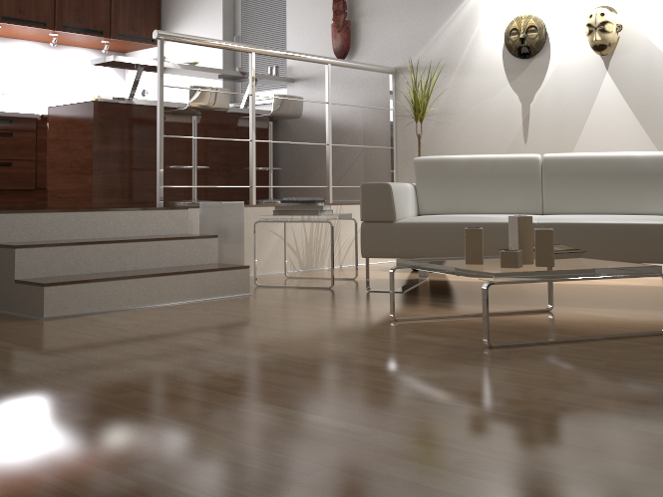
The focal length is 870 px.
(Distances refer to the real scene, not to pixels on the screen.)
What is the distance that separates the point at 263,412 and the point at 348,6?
5.39m

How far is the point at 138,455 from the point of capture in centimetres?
182

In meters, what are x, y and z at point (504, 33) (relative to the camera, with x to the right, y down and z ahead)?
(1.22, -1.51, 6.06)

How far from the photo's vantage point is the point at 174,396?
233cm

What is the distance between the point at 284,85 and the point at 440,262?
455cm

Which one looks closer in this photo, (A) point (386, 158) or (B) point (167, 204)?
(B) point (167, 204)

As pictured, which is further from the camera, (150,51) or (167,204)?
(150,51)

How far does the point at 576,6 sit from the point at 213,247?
2944mm

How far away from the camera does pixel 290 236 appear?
19.4 feet

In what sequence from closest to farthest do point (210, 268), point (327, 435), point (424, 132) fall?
point (327, 435) → point (210, 268) → point (424, 132)

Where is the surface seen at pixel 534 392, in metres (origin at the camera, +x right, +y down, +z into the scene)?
(0.53, 0.37, 2.41)

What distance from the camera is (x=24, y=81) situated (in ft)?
26.9

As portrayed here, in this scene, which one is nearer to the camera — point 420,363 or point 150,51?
point 420,363

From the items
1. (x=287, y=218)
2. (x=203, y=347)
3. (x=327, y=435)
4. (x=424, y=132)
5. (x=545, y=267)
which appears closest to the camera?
(x=327, y=435)

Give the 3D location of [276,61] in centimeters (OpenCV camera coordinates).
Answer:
(-49, -169, 777)

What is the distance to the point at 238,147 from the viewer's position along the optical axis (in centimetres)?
723

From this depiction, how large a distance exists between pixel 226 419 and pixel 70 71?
7.23 meters

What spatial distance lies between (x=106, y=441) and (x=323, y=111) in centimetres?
557

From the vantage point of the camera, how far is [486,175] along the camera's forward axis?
16.5ft

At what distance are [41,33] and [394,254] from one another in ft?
16.1

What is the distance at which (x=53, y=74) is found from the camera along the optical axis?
8419 mm

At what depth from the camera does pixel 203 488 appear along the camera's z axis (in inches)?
64.2

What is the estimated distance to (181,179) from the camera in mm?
6793
